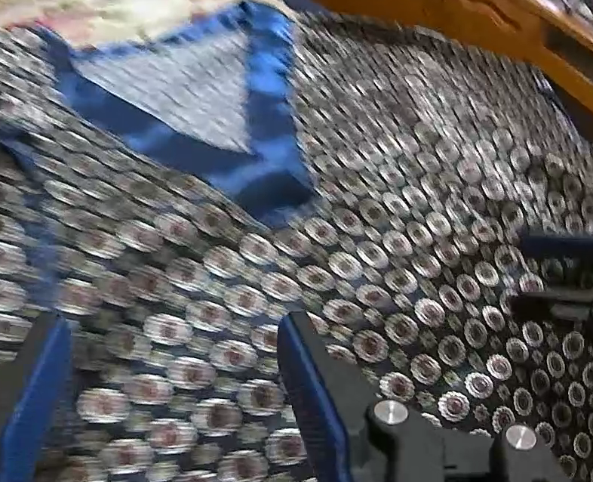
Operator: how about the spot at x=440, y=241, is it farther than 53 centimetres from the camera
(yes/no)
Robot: No
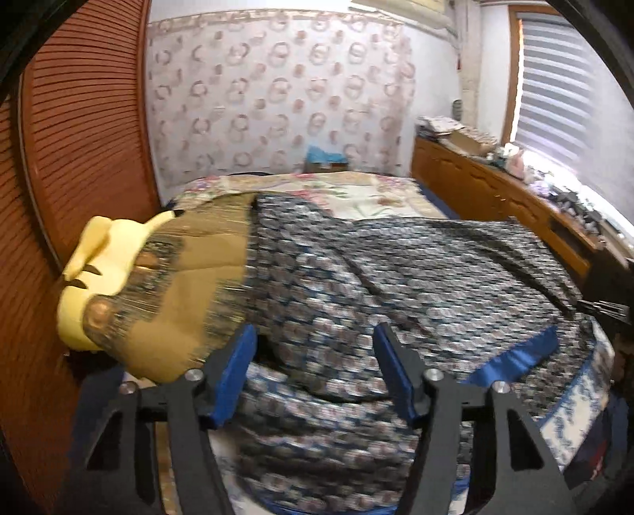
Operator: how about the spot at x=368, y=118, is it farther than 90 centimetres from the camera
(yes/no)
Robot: Yes
